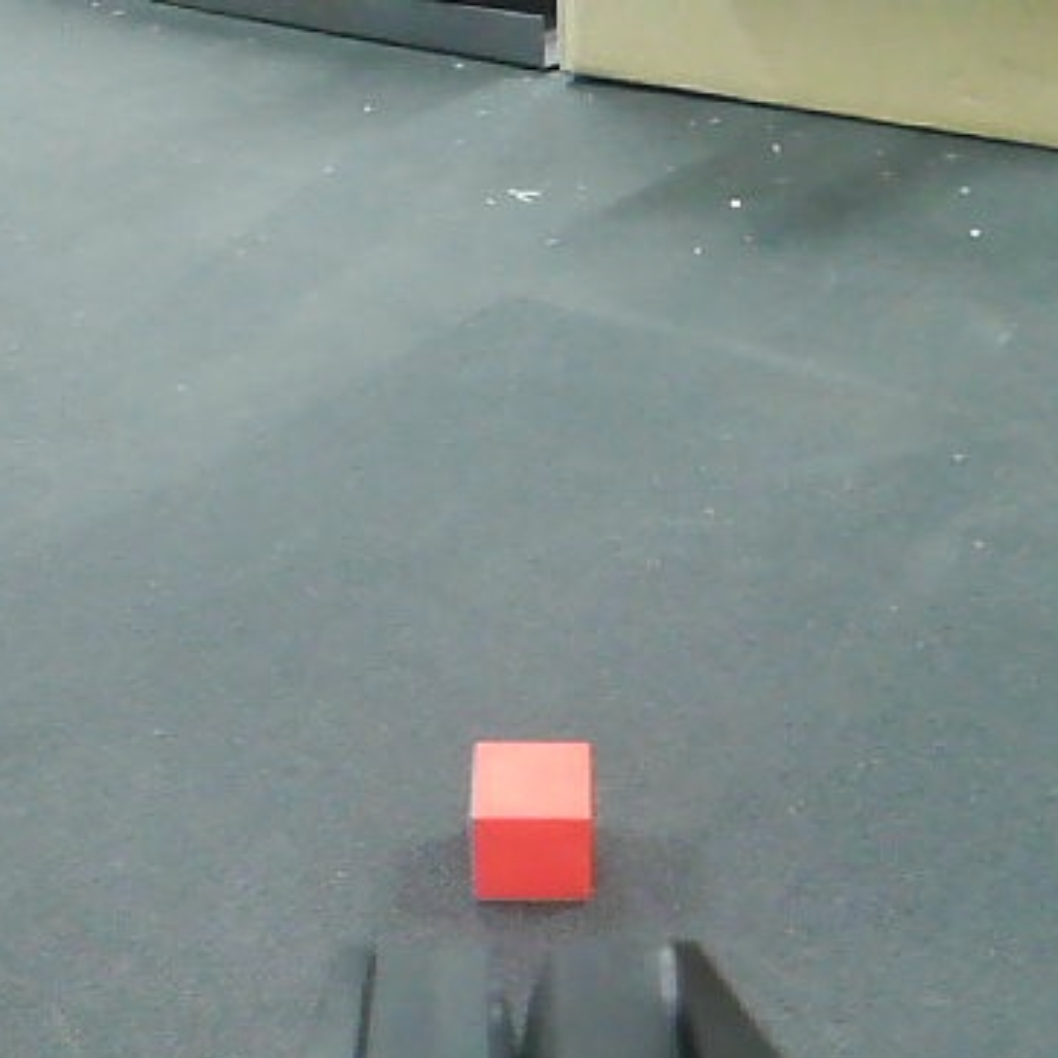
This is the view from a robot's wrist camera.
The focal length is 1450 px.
Input: Let's figure out how wide the magnetic block at (534, 788) is. (in centimeters) Leave out the unit.
Output: 3.4
